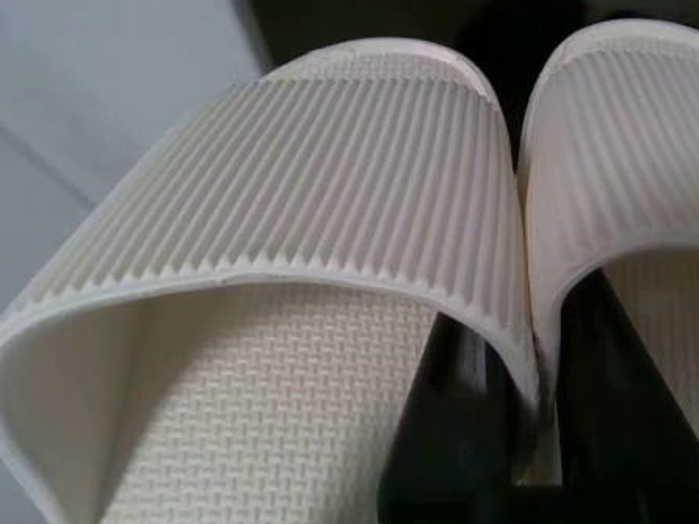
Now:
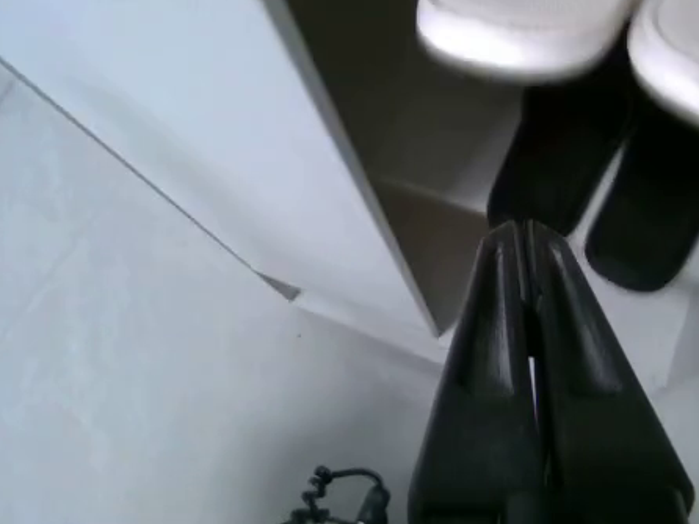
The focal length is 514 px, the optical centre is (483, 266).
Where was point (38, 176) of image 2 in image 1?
out of view
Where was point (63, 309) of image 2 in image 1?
out of view
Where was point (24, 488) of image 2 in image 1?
out of view
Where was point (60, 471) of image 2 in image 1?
out of view
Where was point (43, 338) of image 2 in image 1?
out of view
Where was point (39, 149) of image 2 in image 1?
out of view
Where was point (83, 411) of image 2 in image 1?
out of view
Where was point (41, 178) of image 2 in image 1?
out of view
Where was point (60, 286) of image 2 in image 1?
out of view
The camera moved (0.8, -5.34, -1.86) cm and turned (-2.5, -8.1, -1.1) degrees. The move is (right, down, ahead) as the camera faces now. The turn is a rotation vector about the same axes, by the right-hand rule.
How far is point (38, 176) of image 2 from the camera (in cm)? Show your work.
Match in image 1: out of view, so can't triangulate
Estimated depth ≈ 99.4 cm
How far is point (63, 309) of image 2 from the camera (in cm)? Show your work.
Match in image 1: out of view, so can't triangulate
Estimated depth ≈ 85.6 cm
